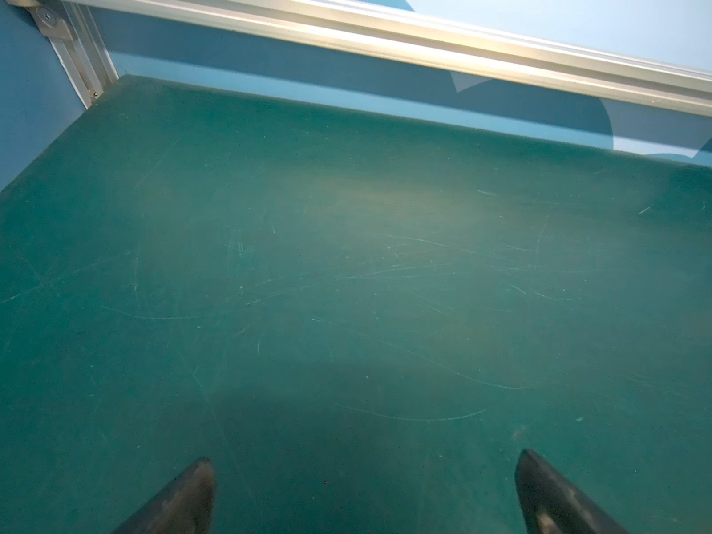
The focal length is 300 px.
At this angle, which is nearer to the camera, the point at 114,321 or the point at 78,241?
the point at 114,321

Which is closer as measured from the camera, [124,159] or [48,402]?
[48,402]

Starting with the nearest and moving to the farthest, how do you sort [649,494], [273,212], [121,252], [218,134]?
[649,494]
[121,252]
[273,212]
[218,134]

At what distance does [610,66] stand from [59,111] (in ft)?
1.751

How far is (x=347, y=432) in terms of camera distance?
148 mm

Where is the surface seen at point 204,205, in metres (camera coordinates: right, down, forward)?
(-0.115, -0.042, 0.235)

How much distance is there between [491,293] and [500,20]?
27.6 centimetres

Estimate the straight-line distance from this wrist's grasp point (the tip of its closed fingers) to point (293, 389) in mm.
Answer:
77

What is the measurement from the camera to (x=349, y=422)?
5.93 inches

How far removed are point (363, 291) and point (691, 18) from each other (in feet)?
1.409

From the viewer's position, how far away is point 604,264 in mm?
257

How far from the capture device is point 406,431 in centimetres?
15.1

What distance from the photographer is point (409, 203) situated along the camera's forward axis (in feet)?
0.887

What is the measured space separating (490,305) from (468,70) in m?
0.224

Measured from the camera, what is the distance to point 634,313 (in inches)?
8.89

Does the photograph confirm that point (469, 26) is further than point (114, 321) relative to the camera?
Yes

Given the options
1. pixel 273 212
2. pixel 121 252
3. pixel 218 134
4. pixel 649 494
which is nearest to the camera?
pixel 649 494

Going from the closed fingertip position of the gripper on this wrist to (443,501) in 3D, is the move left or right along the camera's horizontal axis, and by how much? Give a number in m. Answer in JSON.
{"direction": "right", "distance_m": 0.041}

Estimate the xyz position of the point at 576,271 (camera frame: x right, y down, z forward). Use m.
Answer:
(0.186, 0.004, 0.247)

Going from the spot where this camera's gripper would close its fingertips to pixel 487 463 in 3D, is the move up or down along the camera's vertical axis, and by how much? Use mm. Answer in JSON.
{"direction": "down", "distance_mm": 36}

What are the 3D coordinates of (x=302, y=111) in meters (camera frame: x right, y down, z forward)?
(-0.058, -0.158, 0.347)

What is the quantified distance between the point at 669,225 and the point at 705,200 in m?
0.107

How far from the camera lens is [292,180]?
26.8cm

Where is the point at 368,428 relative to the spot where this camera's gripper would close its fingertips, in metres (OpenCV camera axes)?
(0.005, 0.020, 0.061)

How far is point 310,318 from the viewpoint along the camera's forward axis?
18.6cm

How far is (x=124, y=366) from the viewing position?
0.155 m

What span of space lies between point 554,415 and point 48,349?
280mm
